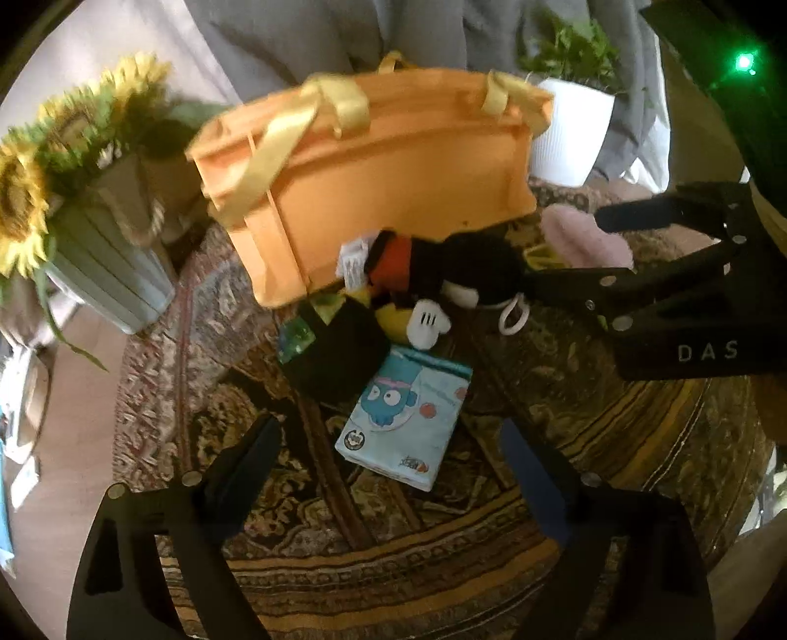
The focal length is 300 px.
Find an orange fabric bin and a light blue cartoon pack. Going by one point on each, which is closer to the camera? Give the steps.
Orange fabric bin: pixel (416, 152), depth ≈ 18.8 cm
Light blue cartoon pack: pixel (397, 432), depth ≈ 14.2 cm
Comparison: 14.2 < 18.8
Closer: light blue cartoon pack
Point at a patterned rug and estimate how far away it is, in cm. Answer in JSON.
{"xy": [343, 552], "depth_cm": 12.9}
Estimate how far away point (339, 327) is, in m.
0.149
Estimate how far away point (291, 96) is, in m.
0.236
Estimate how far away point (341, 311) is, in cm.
15.2
